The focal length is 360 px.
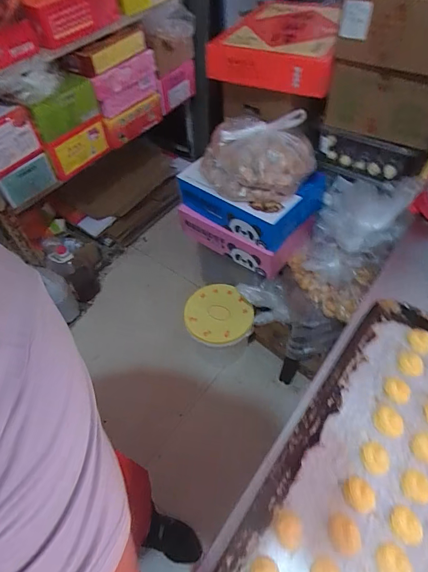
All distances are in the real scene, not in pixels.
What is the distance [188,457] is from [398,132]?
1404 mm

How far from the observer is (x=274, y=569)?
456mm

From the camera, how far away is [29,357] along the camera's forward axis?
17.4 centimetres

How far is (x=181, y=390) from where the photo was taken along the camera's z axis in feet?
5.188

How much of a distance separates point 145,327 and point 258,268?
77.4cm

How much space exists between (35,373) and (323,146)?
1.101 metres

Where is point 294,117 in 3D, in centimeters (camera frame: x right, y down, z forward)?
(21.3, -44.3, 94.7)

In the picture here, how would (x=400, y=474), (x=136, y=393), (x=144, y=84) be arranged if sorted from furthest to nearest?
1. (x=136, y=393)
2. (x=144, y=84)
3. (x=400, y=474)

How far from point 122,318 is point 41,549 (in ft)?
5.125

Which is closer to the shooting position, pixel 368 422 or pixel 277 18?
pixel 368 422

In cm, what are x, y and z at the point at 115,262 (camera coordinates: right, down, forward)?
(-51.0, -12.3, 184.6)

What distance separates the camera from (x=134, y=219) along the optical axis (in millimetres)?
1871

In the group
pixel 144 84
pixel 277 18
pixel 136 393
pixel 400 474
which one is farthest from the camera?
pixel 136 393

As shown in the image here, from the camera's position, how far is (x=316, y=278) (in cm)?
110.8

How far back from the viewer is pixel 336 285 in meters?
1.074

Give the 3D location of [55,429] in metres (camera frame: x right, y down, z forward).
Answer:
(-0.082, 0.074, 0.185)

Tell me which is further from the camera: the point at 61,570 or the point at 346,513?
the point at 346,513

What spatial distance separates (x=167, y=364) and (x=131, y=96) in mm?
1111

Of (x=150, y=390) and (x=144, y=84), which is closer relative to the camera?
(x=144, y=84)

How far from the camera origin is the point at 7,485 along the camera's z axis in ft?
0.591

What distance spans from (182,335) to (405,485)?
1.234 m

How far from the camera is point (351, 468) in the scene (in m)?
0.529

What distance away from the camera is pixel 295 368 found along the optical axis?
142.3cm
